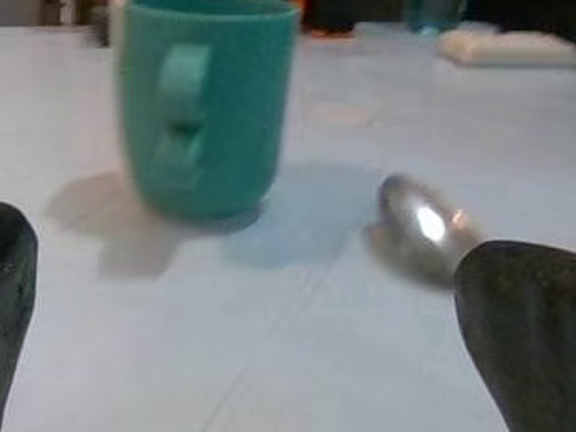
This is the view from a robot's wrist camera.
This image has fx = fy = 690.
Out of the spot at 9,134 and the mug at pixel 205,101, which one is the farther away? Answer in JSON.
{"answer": "spot at 9,134"}
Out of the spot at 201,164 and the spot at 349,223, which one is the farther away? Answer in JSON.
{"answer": "spot at 349,223"}
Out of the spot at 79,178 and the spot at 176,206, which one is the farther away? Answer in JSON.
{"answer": "spot at 79,178"}
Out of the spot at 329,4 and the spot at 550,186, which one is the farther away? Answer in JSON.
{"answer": "spot at 329,4"}
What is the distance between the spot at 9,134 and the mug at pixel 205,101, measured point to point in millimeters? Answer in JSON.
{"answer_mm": 197}
